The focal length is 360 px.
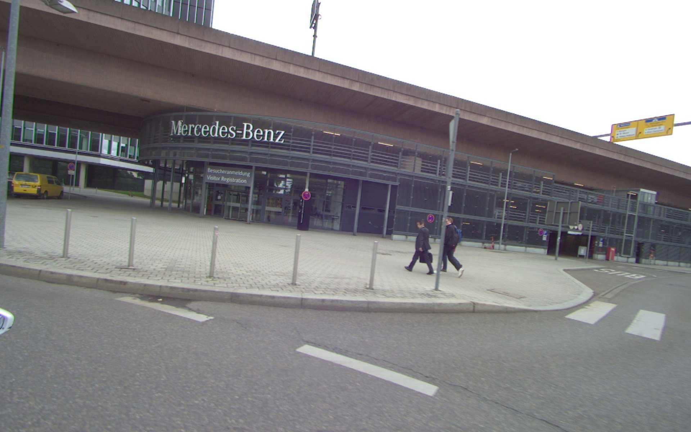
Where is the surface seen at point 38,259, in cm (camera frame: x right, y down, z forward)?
(-560, 59, 644)

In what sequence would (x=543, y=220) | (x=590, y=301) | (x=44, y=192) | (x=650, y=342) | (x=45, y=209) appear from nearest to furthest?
(x=650, y=342)
(x=590, y=301)
(x=45, y=209)
(x=44, y=192)
(x=543, y=220)

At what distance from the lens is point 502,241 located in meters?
30.0

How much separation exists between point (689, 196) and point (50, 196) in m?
77.1

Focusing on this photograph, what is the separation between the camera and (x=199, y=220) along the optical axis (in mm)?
23830

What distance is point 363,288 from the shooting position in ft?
23.1

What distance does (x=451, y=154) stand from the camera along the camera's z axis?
776 centimetres

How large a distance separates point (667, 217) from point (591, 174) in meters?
8.94

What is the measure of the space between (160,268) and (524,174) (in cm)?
3893

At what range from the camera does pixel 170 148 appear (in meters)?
26.4

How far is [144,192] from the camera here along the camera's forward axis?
5981 centimetres

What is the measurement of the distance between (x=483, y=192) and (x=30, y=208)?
30.3 meters

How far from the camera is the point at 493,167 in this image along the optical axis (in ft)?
119

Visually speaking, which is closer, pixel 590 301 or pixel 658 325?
pixel 658 325

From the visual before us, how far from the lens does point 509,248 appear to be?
3089 centimetres

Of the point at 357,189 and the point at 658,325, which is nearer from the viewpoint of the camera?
the point at 658,325

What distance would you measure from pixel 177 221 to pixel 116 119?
77.0 feet

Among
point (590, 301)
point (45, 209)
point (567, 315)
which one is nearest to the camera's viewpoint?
point (567, 315)

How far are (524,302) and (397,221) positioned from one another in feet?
59.4

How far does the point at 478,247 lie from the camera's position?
29499 mm

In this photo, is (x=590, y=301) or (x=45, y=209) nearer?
(x=590, y=301)

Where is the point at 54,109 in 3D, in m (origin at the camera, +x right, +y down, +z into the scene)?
(-29.08, -11.13, 35.32)

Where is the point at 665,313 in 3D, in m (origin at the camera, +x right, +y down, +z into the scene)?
(8.61, 2.27, 9.59)
